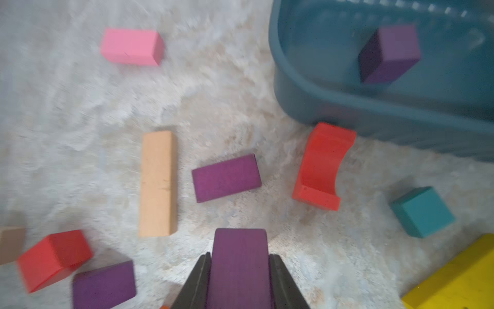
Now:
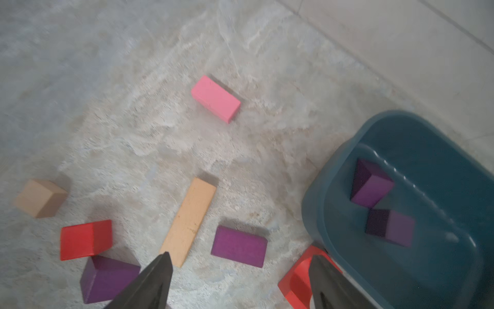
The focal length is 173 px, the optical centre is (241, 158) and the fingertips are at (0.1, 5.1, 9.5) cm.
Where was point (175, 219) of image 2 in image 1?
[142, 188]
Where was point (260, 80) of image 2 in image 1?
[172, 3]
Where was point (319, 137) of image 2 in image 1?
[264, 22]
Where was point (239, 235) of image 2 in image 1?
[220, 166]
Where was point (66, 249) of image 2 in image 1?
[31, 278]
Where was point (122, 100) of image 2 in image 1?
[40, 107]
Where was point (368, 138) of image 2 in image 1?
out of view
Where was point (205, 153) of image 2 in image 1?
[148, 109]
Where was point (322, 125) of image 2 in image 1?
[261, 7]
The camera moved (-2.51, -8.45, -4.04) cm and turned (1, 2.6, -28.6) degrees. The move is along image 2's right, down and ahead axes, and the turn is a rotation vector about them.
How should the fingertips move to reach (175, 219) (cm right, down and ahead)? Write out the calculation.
In image 1: (142, 188)
Lens distortion: small
Without the rotation = (142, 188) rotated by (-1, -2.6, 28.6) degrees = (128, 137)
Disparity in y = 137 - 219 = -82 px
Pixels from centre = 137 - 158 = -21 px
Depth = (focal length * move down - pixels from centre * move ahead) / disparity = (173 * (-8.45) - (-21) * (-4.04)) / (-82) = (-1461.85 - 84.84) / (-82) = -1546.69 / (-82) = 18.9 cm
Right of the camera ~ -7.2 cm
Down from the camera ~ 6.1 cm
Offset = (right, down, depth) - fingertips = (-7.2, 6.1, 18.9) - (0.1, 5.1, 9.5) = (-7.3, 1.0, 9.4) cm
Would the fingertips close on that exact spot? no
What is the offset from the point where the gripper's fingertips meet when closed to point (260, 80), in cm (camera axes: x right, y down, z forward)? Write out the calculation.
In image 1: (172, 3)
Lens distortion: small
Without the rotation = (172, 3) rotated by (-1, -2.6, 28.6) degrees = (246, -9)
Disparity in y = -9 - 80 = -89 px
Pixels from centre = -9 - 158 = -167 px
Depth = (focal length * move down - pixels from centre * move ahead) / disparity = (173 * (-8.45) - (-167) * (-4.04)) / (-89) = (-1461.85 - 674.68) / (-89) = -2136.53 / (-89) = 24.0 cm
Right of the camera ~ 2.6 cm
Down from the camera ~ -10.1 cm
Offset = (right, down, depth) - fingertips = (2.6, -10.1, 24.0) - (0.1, 5.1, 9.5) = (2.5, -15.2, 14.5) cm
Would the fingertips close on that exact spot? no
